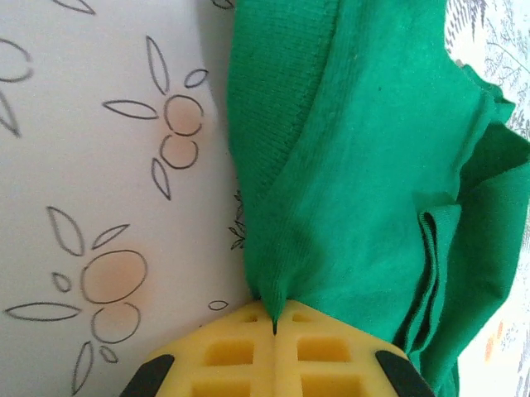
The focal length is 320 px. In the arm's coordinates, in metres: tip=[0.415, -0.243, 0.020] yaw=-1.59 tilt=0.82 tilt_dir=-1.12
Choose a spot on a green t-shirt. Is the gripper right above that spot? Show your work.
Green t-shirt: at (383, 171)
Spot straight below the gripper: (267, 313)
Error right in the image ≈ 0.048 m
Error up in the image ≈ 0.041 m
Image right, in the arm's axes = (cos(yaw), sin(yaw)) = (cos(-1.59), sin(-1.59)) = (-0.019, -1.000)
Image up, in the arm's axes = (-sin(yaw), cos(yaw)) = (1.000, -0.019)
Move = error right · image right + error up · image up = 0.048 · (-0.019, -1.000) + 0.041 · (1.000, -0.019) = (0.040, -0.049) m
Target = tip + move = (0.415, -0.243) + (0.040, -0.049) = (0.455, -0.292) m
Length of the move = √(0.040² + (-0.049)²) = 0.063 m
Lined up (within 0.02 m)? 0.063 ≥ 0.02, so no
